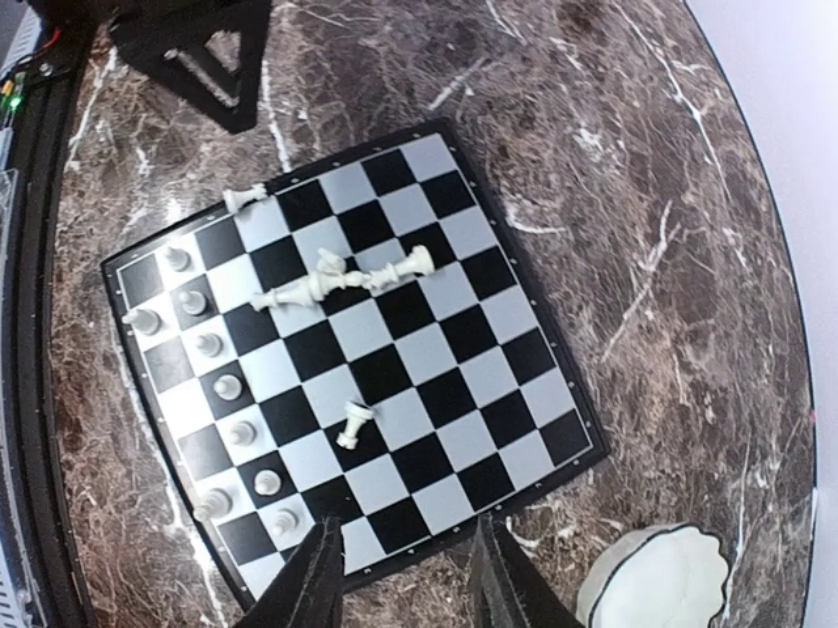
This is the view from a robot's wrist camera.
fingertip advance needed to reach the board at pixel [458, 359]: 7.4 in
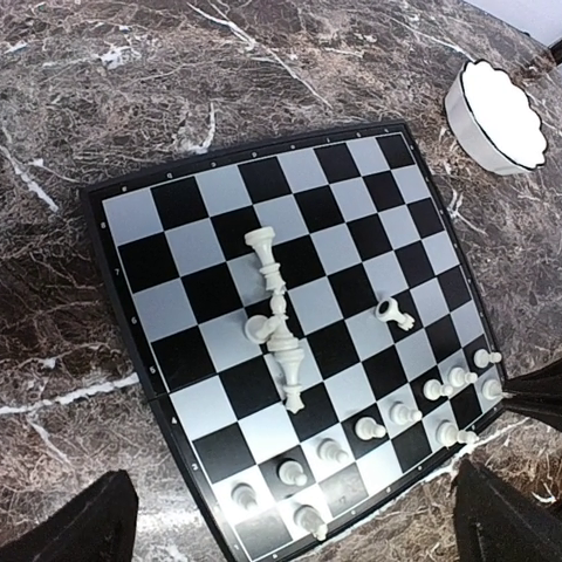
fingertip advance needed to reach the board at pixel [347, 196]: 9.3 in
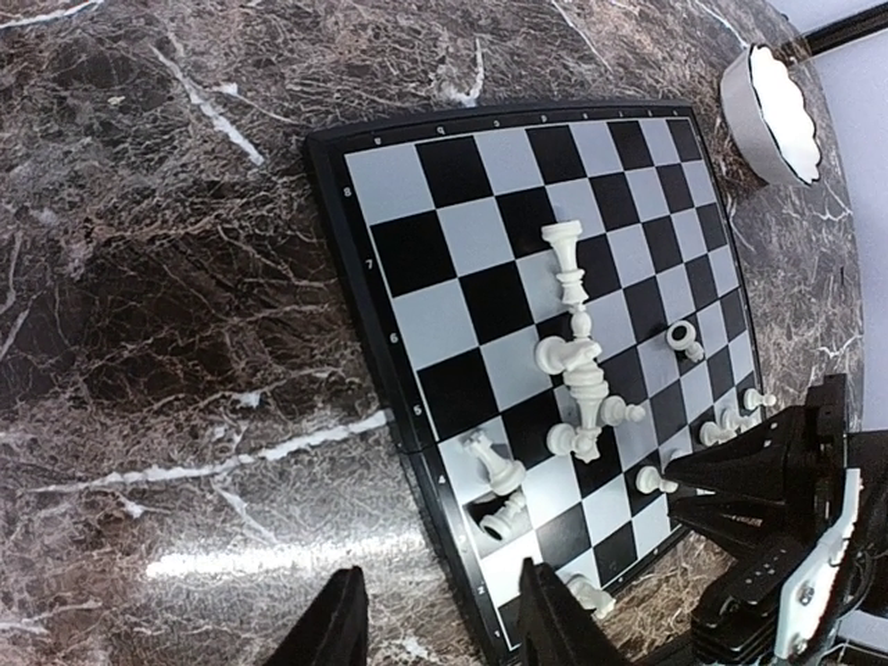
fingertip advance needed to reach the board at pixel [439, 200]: 5.8 in
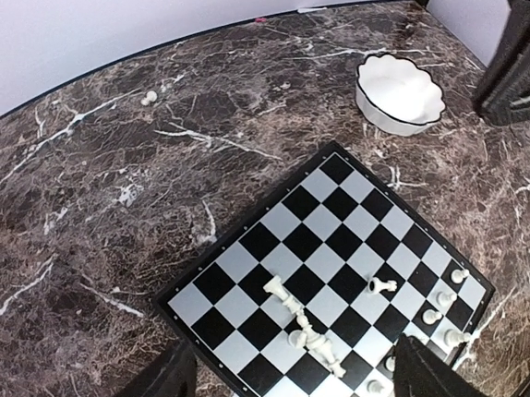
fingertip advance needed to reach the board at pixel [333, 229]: 9.0 in
